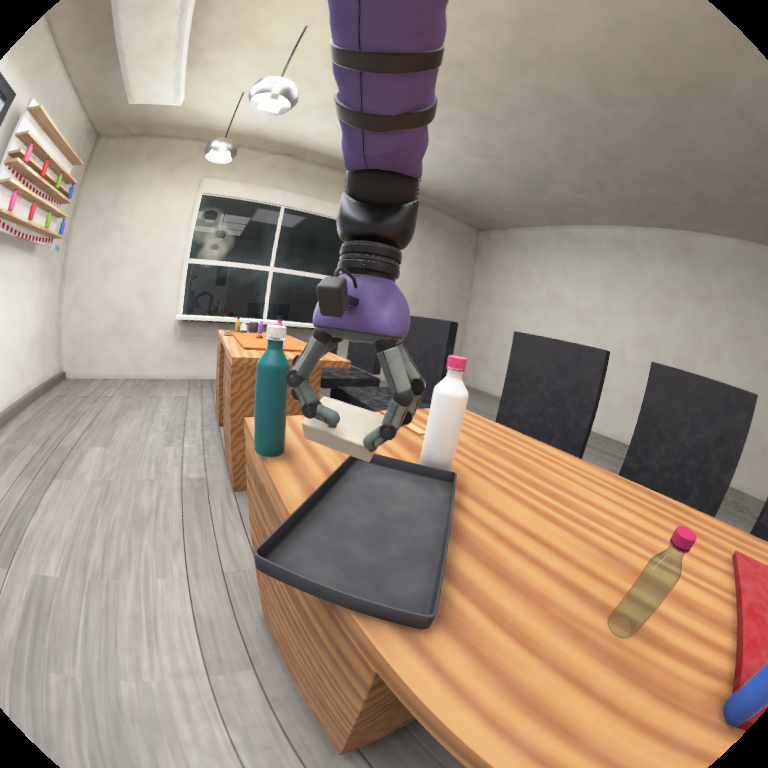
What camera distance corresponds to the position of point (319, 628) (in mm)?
294

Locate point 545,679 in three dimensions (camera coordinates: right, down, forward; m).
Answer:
(0.136, 0.249, 0.140)

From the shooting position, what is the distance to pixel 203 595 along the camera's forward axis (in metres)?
0.773

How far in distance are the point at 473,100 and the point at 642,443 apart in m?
2.891

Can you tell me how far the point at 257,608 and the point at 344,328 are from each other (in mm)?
1085

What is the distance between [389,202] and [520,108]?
115.73 inches

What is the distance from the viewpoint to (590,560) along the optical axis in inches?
11.53

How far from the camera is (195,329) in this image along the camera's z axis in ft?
10.625

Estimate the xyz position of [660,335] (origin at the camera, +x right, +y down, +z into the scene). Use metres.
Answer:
(3.744, -0.657, 2.852)

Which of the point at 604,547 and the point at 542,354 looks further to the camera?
the point at 542,354

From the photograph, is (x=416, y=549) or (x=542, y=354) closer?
(x=416, y=549)

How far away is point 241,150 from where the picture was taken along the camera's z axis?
2.835 meters

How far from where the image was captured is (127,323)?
2.711 metres

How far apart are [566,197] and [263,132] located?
397.9cm

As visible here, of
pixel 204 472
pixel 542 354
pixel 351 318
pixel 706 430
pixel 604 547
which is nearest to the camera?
pixel 351 318

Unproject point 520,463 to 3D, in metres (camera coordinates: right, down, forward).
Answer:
(0.300, 0.175, 0.605)

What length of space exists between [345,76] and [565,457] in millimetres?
823

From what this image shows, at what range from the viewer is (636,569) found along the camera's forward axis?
0.845ft

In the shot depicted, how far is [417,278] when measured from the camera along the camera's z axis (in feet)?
16.160

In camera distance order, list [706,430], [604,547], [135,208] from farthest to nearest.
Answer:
[135,208] → [706,430] → [604,547]

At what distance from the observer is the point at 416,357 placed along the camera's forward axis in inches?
77.60

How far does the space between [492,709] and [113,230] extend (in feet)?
14.737

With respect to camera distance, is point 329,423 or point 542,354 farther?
point 542,354
